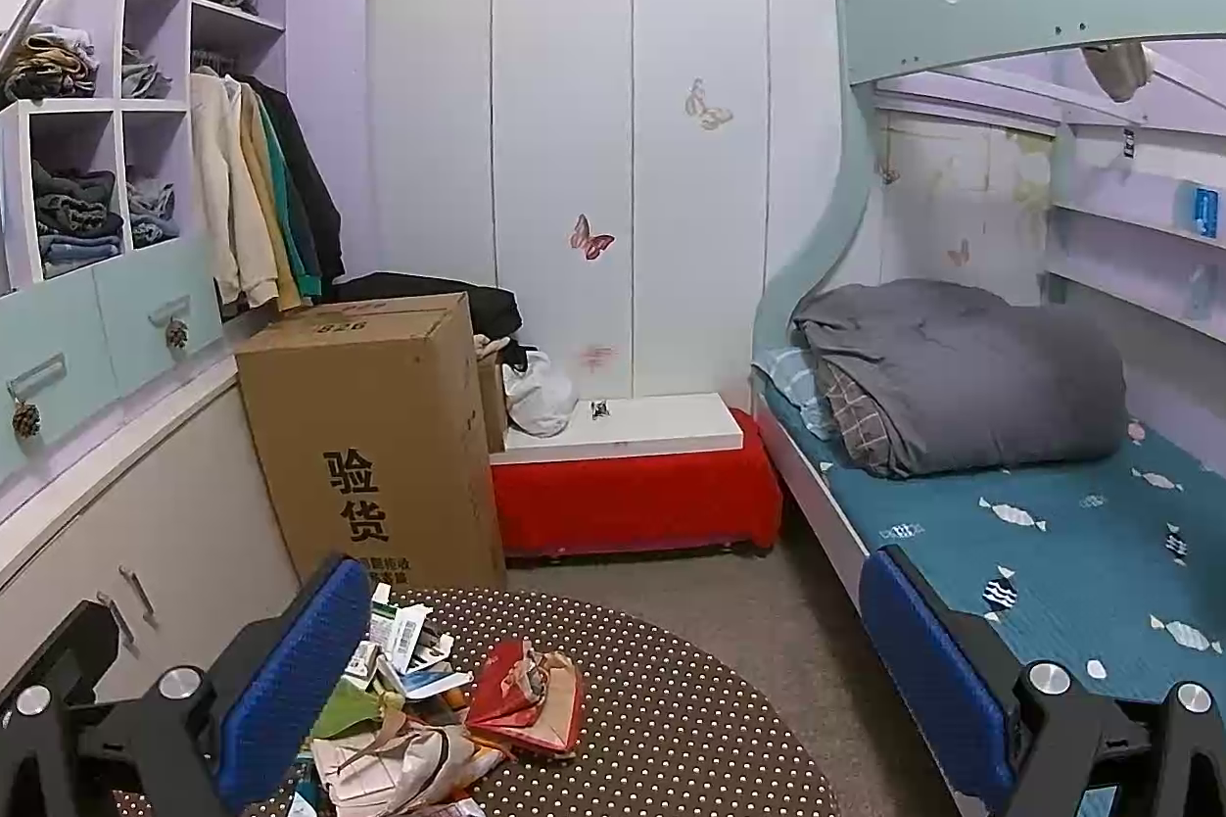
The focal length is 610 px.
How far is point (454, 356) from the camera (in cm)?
120.8
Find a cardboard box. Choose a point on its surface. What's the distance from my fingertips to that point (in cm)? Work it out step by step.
Where the fingertips would meet: pixel (618, 550), depth ≈ 12.9 cm
Cardboard box: pixel (499, 405), depth ≈ 158.9 cm
Forward = object depth - fingertip depth = 158.9 - 12.9 = 146.0 cm
Right of the fingertips ≈ -30.4 cm
Down from the fingertips ≈ 2.0 cm
Distance = √(forward² + right² + down²) = √(146.0² + (-30.4)² + 2.0²) = 149.1 cm
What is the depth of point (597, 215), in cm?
170.3
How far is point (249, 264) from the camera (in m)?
1.142
